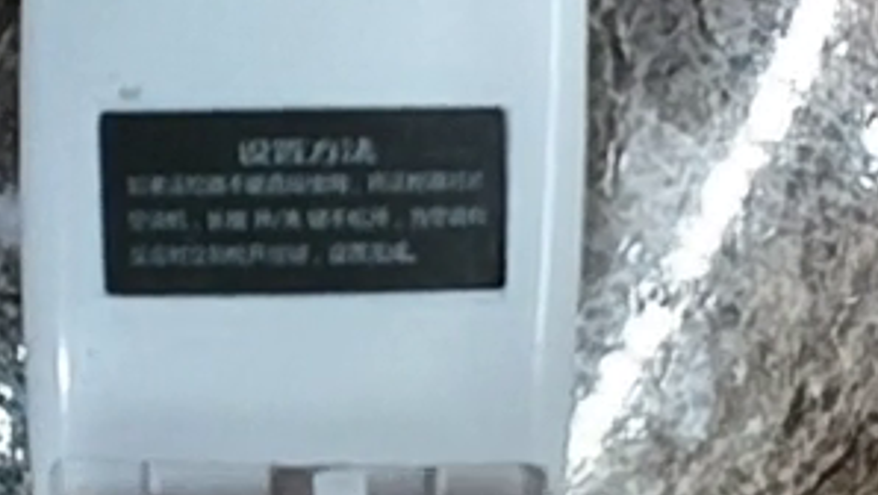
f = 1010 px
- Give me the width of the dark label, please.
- 16 millimeters
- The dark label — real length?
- 37 millimeters
